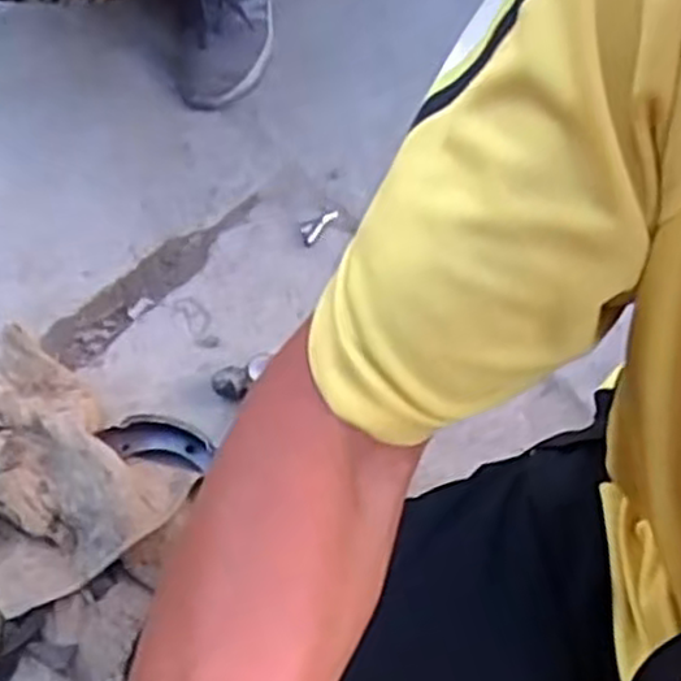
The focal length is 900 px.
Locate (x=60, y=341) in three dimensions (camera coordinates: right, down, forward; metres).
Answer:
(-0.316, 0.002, 1.033)

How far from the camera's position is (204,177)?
1.108 m

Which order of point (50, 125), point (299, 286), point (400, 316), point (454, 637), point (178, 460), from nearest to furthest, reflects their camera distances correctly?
point (400, 316) < point (454, 637) < point (178, 460) < point (299, 286) < point (50, 125)

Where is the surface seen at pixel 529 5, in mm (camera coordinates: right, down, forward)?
(56, -99, 280)

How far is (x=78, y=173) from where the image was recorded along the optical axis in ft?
3.657

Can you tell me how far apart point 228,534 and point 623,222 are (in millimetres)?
172

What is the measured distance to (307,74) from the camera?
1160mm

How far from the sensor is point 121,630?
34.09 inches

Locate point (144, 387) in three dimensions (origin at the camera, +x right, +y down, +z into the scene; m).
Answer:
(-0.214, 0.053, 0.993)

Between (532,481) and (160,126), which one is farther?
(160,126)

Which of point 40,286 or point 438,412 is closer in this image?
point 438,412

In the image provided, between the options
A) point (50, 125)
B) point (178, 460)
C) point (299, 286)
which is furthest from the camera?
point (50, 125)

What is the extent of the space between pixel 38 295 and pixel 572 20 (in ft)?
2.932

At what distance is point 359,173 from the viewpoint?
1.107 meters

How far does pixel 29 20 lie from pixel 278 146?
14.58 inches

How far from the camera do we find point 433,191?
31.4cm

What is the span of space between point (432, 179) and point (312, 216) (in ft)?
2.552

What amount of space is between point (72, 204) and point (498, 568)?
738 millimetres

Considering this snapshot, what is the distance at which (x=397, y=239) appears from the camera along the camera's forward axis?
1.055 ft

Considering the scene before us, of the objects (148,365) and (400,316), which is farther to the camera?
(148,365)

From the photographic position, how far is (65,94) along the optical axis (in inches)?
46.08

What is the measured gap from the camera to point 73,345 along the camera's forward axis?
3.374 feet

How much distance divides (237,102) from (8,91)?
292 mm
